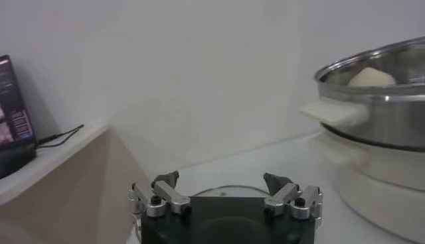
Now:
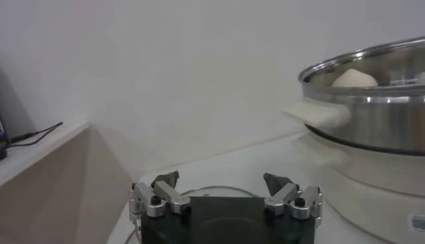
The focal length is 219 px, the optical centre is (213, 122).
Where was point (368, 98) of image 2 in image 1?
[387, 97]
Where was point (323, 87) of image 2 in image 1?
[340, 87]
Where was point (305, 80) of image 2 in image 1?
[321, 80]
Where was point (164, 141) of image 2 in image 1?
[180, 142]
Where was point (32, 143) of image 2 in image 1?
[58, 144]
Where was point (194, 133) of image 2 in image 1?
[209, 134]
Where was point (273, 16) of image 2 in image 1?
[287, 16]
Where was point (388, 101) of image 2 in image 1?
[407, 99]
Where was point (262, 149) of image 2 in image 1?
[277, 149]
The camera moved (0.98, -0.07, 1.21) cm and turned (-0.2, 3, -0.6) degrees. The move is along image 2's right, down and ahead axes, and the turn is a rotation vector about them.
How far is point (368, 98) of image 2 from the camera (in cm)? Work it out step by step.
Match in image 1: (387, 97)
Lens distortion: small
Corrected for the turn = (387, 97) rotated by (0.2, -3, 0.6) degrees = (369, 99)
Shift in x = 369 - 368 = 1 px, too small to triangulate
Depth ~ 23.1 cm
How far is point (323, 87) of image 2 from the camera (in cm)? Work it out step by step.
Match in image 1: (340, 87)
Lens distortion: small
Corrected for the turn = (340, 87) rotated by (0.2, -3, 0.6) degrees = (326, 88)
Shift in x = 326 - 323 = 3 px, too small to triangulate
Depth ~ 27.5 cm
